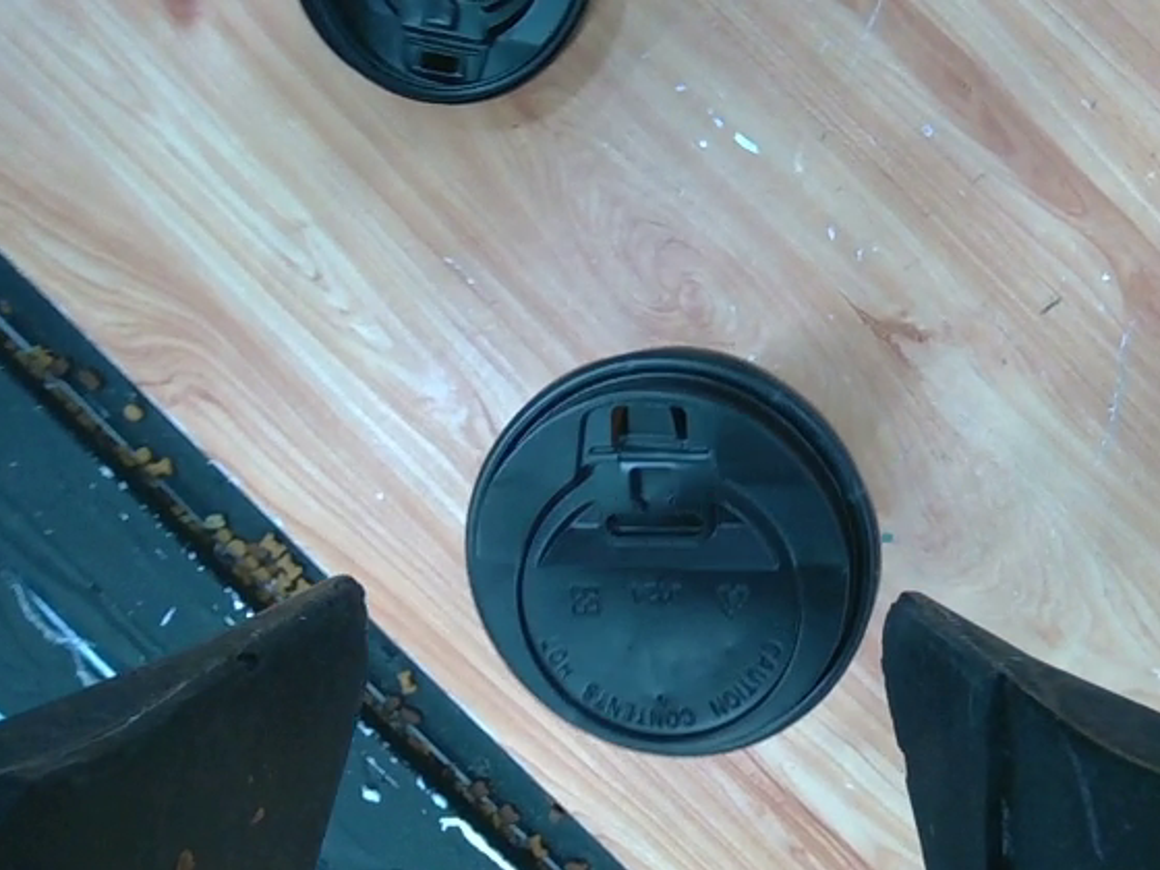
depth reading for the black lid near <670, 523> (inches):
7
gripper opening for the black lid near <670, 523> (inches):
3
